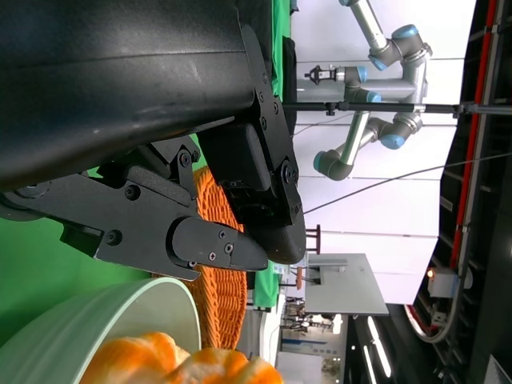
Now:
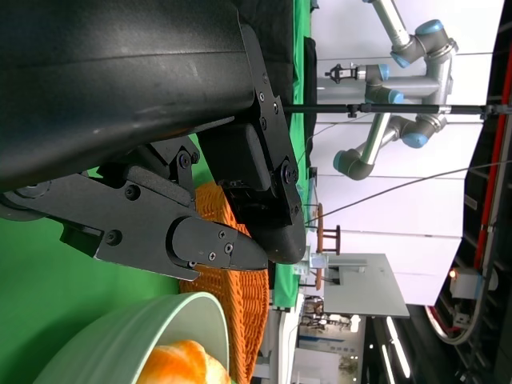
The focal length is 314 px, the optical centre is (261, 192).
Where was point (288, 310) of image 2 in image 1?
[269, 310]
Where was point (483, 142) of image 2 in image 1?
[457, 145]
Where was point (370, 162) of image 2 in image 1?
[349, 163]
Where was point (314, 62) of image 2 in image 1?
[294, 62]
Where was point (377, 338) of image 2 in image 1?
[358, 339]
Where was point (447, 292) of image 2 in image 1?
[425, 291]
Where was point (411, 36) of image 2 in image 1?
[388, 40]
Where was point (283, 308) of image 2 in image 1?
[264, 308]
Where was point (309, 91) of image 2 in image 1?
[288, 89]
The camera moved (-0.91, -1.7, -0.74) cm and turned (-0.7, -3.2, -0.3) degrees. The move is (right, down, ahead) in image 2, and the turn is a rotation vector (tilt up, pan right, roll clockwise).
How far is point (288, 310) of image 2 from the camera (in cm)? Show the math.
Match in image 1: (269, 310)
Lens distortion: small
Without the rotation = (269, 310) rotated by (0.7, 3.2, 0.3) degrees = (286, 306)
Parallax in y = 306 − 310 = -4 px, too small to triangulate
Estimated depth ≈ 110.1 cm
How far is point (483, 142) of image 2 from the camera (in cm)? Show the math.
Match in image 1: (457, 145)
Lens distortion: small
Without the rotation = (457, 145) rotated by (0.7, 3.2, 0.3) degrees = (483, 140)
Parallax in y = 140 − 142 = -2 px, too small to triangulate
Estimated depth ≈ 467.0 cm
